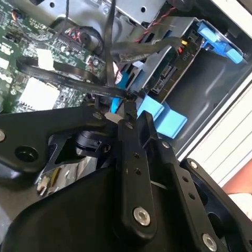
measured depth of pixel (x=228, y=13): 14.9 cm
pixel (x=154, y=37) or pixel (x=37, y=50) nearer camera: pixel (x=154, y=37)
pixel (x=184, y=34) or pixel (x=34, y=195) farther away: pixel (x=184, y=34)
pixel (x=120, y=184) depth (from camera): 7.4 cm
camera-to-pixel (x=77, y=159) distance: 10.5 cm
Euclidean distance pixel (x=77, y=159) to pixel (x=228, y=13): 14.7 cm
line length pixel (x=120, y=184) to pixel (x=154, y=37): 19.8 cm
